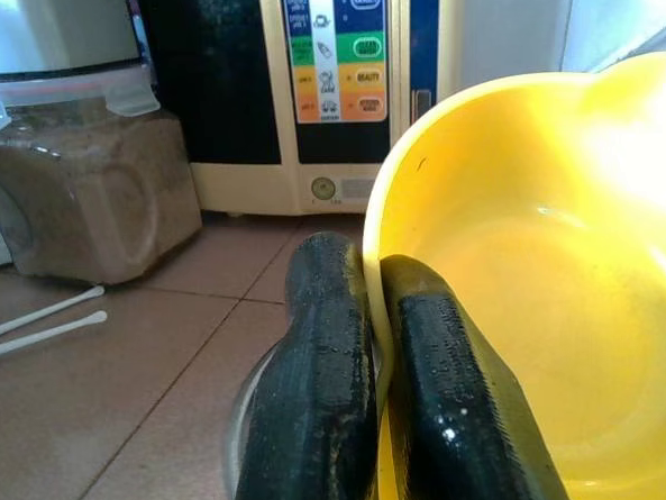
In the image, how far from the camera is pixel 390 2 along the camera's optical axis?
0.955 feet

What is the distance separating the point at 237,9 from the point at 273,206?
0.149 metres

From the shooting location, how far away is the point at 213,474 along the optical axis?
19.7 centimetres

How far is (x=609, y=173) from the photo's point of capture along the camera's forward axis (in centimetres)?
14.1

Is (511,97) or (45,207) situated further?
(45,207)

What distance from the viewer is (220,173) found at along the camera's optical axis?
1.244ft

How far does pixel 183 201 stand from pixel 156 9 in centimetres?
14.3

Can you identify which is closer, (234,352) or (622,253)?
(622,253)

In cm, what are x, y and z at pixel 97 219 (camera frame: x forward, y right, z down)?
(30.1, -15.7, -2.0)

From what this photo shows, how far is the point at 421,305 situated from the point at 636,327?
10.4 cm

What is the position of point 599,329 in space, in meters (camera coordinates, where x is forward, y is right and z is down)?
(0.137, 0.082, 0.025)

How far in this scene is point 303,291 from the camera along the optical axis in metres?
0.078

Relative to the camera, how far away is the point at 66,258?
318 millimetres

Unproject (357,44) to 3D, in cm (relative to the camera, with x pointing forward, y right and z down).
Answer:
(30.7, 1.7, -14.1)

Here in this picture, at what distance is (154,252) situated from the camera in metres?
0.336

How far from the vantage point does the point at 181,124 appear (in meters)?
0.368

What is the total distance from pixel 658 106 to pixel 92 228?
0.311m

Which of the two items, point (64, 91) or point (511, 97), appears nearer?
point (511, 97)

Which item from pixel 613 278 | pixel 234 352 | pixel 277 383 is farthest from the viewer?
pixel 234 352

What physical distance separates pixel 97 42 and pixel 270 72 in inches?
4.67

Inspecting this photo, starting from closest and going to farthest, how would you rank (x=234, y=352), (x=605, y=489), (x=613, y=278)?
(x=605, y=489)
(x=613, y=278)
(x=234, y=352)

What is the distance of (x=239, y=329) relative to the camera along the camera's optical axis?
287 millimetres

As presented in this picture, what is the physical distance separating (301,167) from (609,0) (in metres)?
0.320
